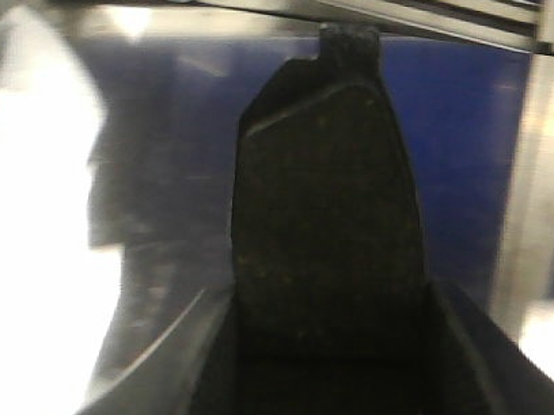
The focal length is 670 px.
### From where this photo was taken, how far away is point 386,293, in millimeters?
The camera is 110mm from point 386,293.

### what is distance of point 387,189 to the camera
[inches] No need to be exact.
4in from the camera.

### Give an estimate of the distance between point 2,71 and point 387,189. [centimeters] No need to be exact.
62cm

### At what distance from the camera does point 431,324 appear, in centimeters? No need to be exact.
Somewhere near 11cm.

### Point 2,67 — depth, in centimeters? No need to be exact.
I'd estimate 65cm.

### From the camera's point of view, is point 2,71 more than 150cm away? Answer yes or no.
No.

